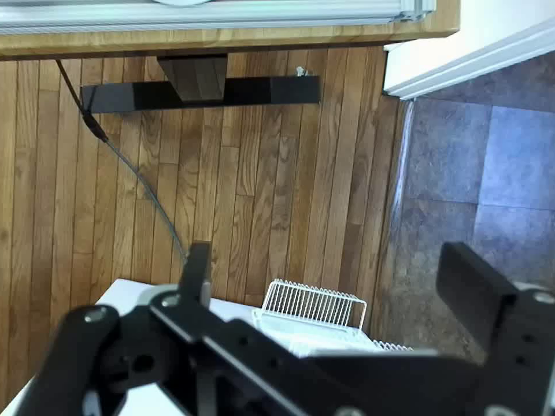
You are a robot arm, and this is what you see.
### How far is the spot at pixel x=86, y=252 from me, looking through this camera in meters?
1.23 m

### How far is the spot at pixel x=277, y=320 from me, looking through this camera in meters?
1.22 m

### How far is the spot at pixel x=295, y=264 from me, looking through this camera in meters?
1.30 m

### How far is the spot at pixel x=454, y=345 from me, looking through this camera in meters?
1.37 m

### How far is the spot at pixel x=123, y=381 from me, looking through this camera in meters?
0.11 m

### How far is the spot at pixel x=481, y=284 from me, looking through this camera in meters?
0.14 m

